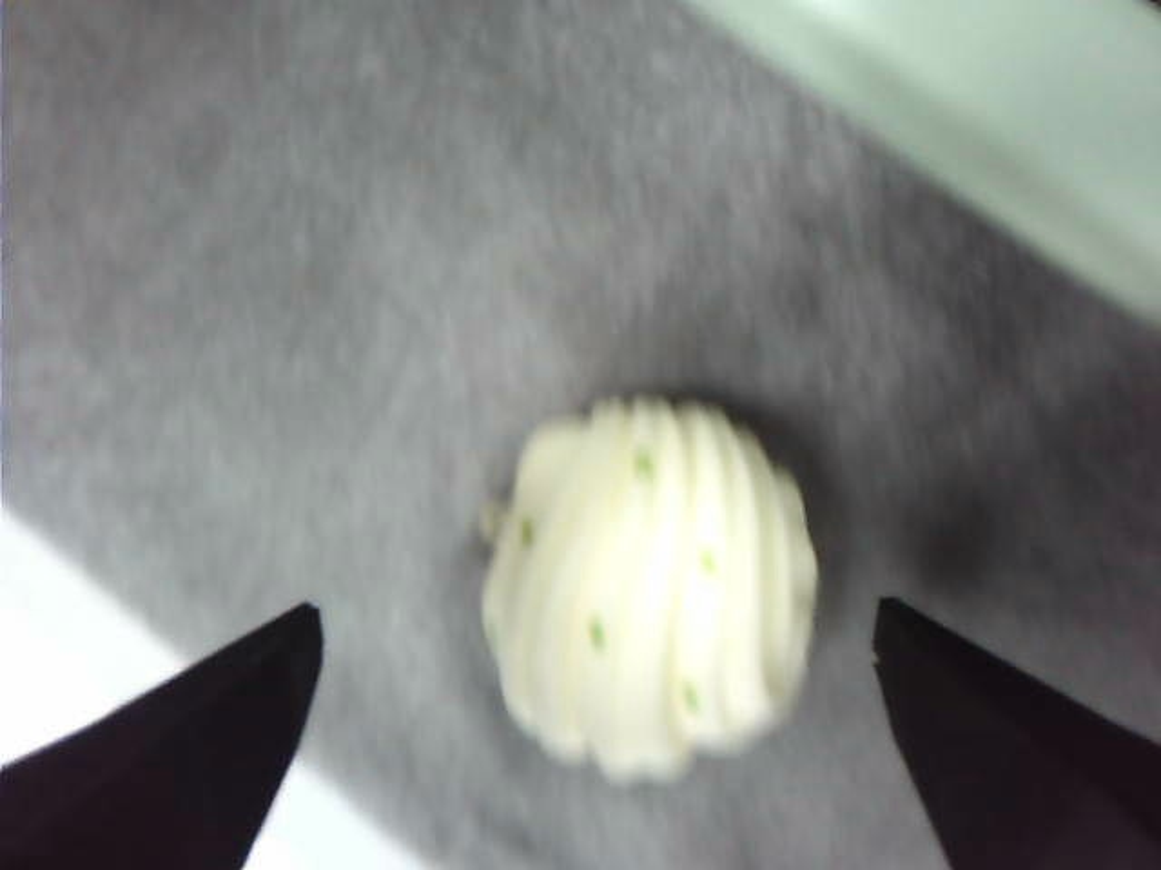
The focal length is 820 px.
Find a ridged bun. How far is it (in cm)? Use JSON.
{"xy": [650, 584], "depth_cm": 11.2}
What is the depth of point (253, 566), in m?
0.157
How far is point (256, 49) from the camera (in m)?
0.152
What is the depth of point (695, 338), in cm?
14.1
